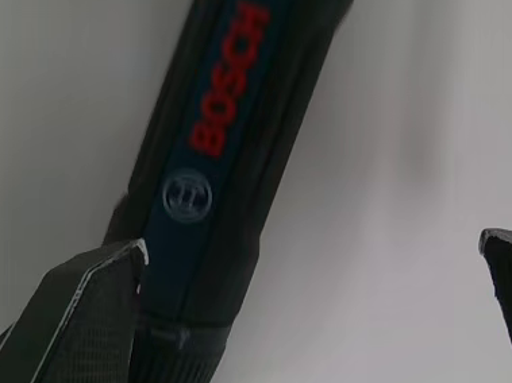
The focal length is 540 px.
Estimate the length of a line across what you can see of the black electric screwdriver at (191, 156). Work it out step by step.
Real size ≈ 3.2 cm
Edges: (143, 139), (276, 187)
Apparent size = √((276 − 143)² + (187 − 139)²) = 141 px
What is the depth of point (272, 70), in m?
0.113
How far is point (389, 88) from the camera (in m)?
0.146
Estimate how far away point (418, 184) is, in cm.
14.7
